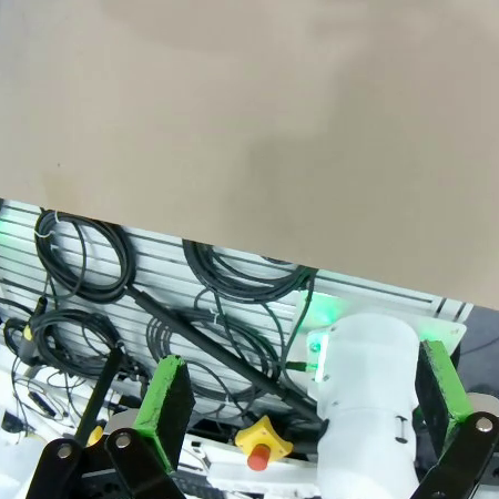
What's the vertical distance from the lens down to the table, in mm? The camera is at 272 millimeters.
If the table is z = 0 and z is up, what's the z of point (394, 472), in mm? Its height is 84 millimeters.
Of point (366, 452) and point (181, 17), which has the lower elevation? It's point (181, 17).
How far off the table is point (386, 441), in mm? It's 50 millimeters up.
